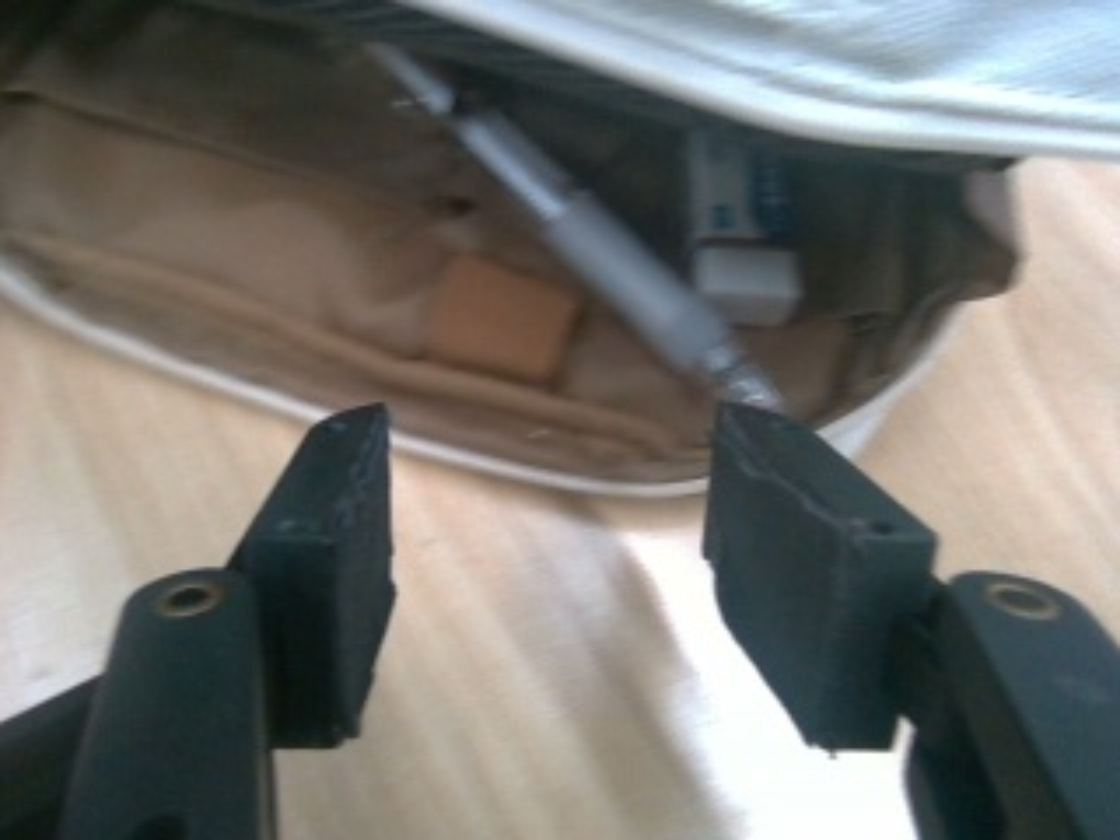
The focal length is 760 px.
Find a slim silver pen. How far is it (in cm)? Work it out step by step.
Pixel: (673, 320)
Endpoints: (553, 248), (597, 203)
Apparent span = sqrt((597 - 553)^2 + (248 - 203)^2) = 63 px
True span ≈ 1.1 cm
Depth = focal length * true span / apparent span = 760 * 1.1 / 63 = 13.3 cm
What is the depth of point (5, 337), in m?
0.159
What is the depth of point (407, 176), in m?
0.155
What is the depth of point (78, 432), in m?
0.150
